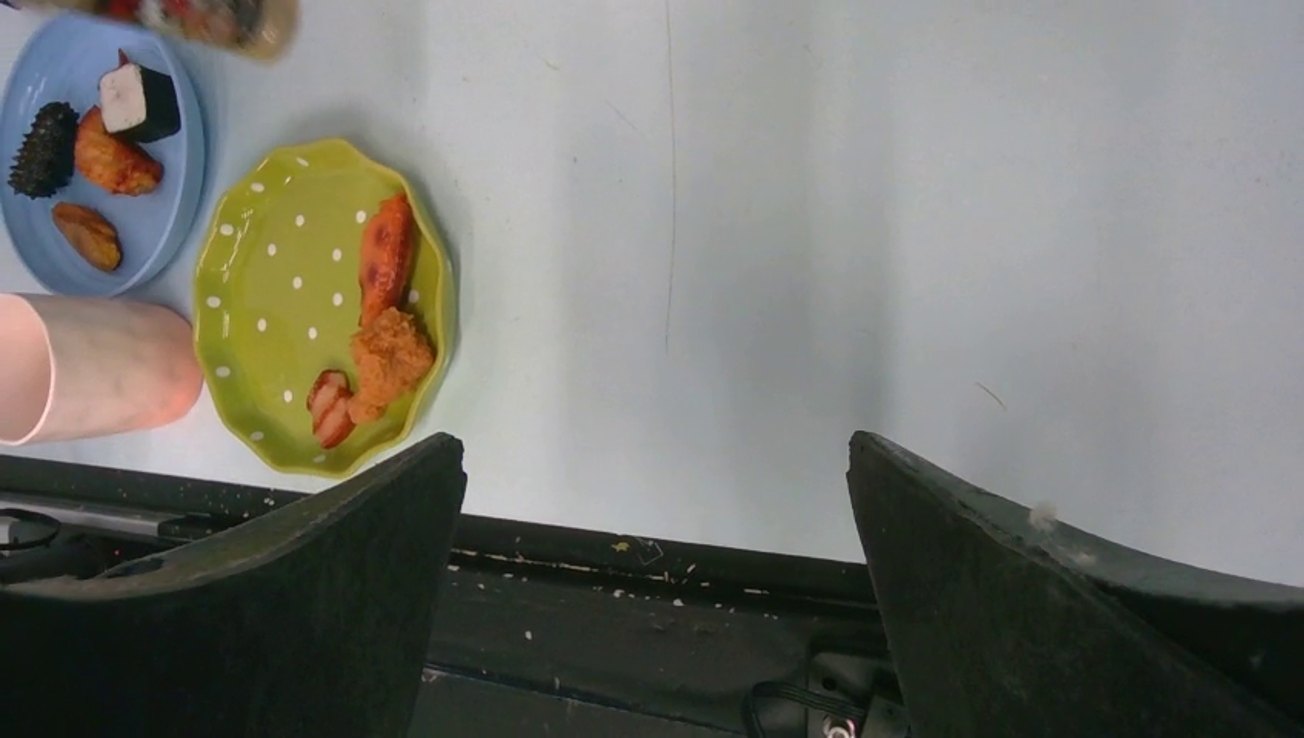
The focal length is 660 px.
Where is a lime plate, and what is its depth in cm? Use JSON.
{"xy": [279, 295], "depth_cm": 40.8}
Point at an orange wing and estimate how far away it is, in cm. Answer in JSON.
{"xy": [386, 237], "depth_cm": 34.7}
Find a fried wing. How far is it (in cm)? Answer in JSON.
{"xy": [116, 162], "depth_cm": 43.2}
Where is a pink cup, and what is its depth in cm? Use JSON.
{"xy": [102, 375], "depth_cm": 38.2}
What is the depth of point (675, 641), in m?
0.331
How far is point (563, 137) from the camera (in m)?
0.346
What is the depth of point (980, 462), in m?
0.283
